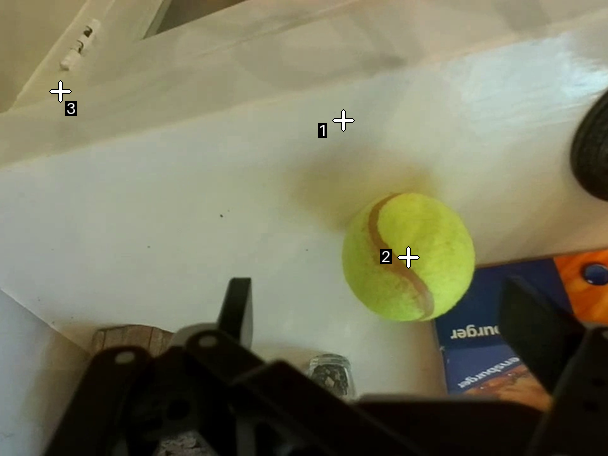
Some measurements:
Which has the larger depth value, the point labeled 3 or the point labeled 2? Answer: the point labeled 3
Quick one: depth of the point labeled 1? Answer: 20.2 cm
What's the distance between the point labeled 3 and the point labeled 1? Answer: 24.1 cm
